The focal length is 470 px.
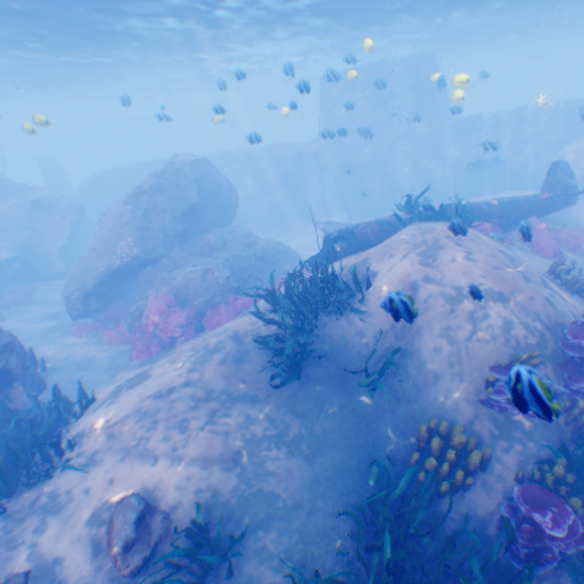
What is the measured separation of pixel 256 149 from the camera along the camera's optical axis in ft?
117

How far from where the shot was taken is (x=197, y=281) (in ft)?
53.9

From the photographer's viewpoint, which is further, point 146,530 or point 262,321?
point 262,321

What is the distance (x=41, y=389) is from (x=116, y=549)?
27.3 ft

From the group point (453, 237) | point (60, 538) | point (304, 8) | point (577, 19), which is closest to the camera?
point (60, 538)

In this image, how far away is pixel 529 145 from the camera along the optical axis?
3050 centimetres

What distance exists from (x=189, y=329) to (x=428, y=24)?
27.9 metres

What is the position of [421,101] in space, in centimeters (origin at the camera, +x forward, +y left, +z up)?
(3354, -974, 1428)

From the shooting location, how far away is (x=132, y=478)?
849 cm

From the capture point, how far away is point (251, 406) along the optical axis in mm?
9246

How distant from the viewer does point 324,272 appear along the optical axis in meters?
11.3

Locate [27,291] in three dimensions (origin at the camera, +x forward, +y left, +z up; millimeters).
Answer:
(24211, 12896, 119)

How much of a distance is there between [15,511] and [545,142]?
33912mm

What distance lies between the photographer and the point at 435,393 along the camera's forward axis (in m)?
8.74

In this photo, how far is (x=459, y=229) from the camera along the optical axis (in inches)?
403

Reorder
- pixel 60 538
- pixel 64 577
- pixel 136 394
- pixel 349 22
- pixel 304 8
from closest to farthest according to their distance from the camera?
1. pixel 64 577
2. pixel 60 538
3. pixel 136 394
4. pixel 304 8
5. pixel 349 22

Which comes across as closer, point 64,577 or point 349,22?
point 64,577

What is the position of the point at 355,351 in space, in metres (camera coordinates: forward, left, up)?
(9.87, -1.38, -1.23)

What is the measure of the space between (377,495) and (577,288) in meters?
8.75

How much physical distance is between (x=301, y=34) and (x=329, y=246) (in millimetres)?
22384

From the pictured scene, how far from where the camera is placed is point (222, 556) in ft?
22.7

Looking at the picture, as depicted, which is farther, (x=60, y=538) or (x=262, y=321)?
(x=262, y=321)

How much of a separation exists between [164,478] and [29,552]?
2.25 metres
